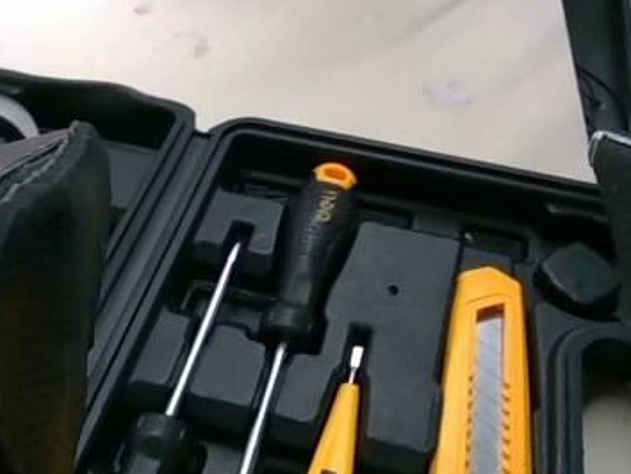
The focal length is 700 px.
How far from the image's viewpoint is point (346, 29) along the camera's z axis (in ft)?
1.315

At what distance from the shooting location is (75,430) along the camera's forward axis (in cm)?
8.1

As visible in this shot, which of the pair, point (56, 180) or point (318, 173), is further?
point (318, 173)

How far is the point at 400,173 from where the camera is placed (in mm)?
291

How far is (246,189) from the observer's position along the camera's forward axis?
29.6cm

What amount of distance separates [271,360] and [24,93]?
17.0 centimetres

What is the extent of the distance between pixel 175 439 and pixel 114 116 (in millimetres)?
159

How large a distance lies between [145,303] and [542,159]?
0.638ft

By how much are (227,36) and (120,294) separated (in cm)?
20.2

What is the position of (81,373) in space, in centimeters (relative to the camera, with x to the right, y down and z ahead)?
(-2.8, 1.6, 8.3)

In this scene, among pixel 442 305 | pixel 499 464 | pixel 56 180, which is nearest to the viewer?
pixel 56 180

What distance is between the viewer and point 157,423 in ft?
0.690

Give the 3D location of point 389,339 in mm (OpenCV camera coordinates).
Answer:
(25, 35, 241)

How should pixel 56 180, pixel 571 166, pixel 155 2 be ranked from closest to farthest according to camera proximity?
pixel 56 180 → pixel 571 166 → pixel 155 2

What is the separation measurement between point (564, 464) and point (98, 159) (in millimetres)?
172

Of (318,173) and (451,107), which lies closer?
(318,173)

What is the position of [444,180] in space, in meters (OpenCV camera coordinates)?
(0.053, -0.023, 0.288)

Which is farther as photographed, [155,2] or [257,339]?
[155,2]

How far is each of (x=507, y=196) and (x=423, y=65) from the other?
124 mm

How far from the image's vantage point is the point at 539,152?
33.0cm

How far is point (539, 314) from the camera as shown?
25.1 centimetres

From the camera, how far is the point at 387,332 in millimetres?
244

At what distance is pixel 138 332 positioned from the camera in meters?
0.231
